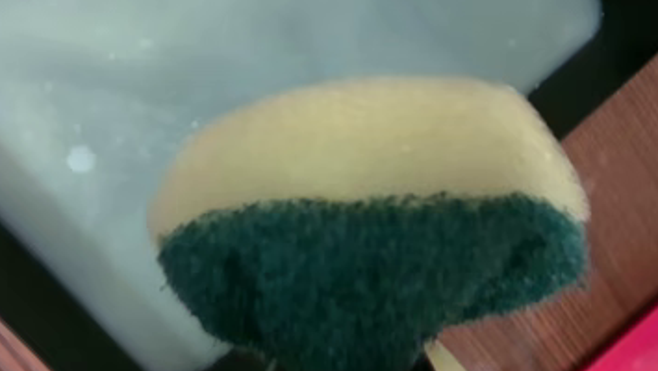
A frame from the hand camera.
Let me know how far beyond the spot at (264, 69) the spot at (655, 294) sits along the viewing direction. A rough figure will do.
It's 76 mm deeper.
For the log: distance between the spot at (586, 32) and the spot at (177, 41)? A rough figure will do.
It's about 181 mm.
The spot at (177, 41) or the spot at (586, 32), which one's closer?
The spot at (177, 41) is in front.
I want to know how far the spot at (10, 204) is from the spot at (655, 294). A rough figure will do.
My estimate is 301 mm.
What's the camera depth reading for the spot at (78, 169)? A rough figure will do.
Somewhere near 223 mm.
